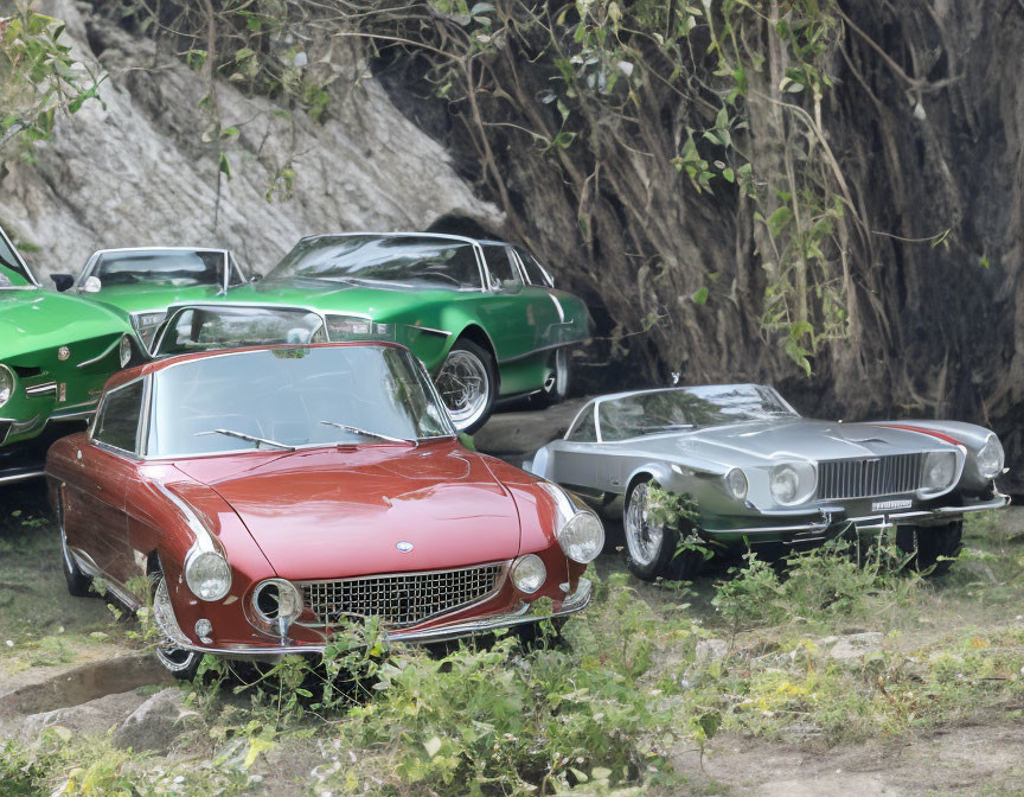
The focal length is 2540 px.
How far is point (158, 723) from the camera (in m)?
9.047
